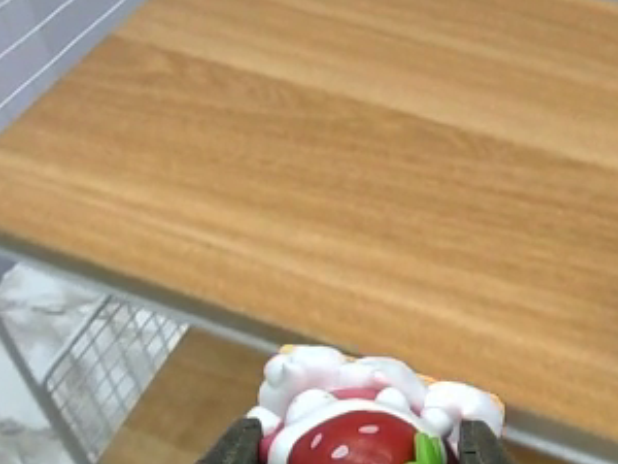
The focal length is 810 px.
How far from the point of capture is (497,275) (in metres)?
0.22

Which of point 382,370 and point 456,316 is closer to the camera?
point 382,370

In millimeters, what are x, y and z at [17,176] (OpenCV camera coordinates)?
(-87, -16, 258)

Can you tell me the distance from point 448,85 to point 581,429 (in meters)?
0.14

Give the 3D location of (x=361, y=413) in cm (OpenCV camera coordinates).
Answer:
(0.8, 2.9, 12.6)

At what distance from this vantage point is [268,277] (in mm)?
224

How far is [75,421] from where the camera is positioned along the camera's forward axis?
0.68 metres

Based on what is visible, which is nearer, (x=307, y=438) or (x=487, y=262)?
(x=307, y=438)

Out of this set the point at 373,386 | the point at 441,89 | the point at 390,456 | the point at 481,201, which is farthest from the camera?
the point at 441,89

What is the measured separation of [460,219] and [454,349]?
4.7 centimetres

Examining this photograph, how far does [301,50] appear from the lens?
0.973 feet

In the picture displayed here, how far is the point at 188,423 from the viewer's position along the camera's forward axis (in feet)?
1.26

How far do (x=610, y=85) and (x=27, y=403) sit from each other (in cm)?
57.9

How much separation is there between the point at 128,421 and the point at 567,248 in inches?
9.64

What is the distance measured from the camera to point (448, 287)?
0.22 metres

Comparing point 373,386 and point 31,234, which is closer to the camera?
point 373,386

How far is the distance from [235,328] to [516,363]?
76mm

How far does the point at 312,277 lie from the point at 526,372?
6.3 cm

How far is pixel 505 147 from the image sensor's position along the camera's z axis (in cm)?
25.5

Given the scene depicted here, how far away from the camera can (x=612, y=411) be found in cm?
18.7

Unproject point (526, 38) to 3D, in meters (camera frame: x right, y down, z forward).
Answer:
(0.079, -0.070, 0.296)

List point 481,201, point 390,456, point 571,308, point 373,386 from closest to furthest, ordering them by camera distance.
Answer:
1. point 390,456
2. point 373,386
3. point 571,308
4. point 481,201

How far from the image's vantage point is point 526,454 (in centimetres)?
35.1
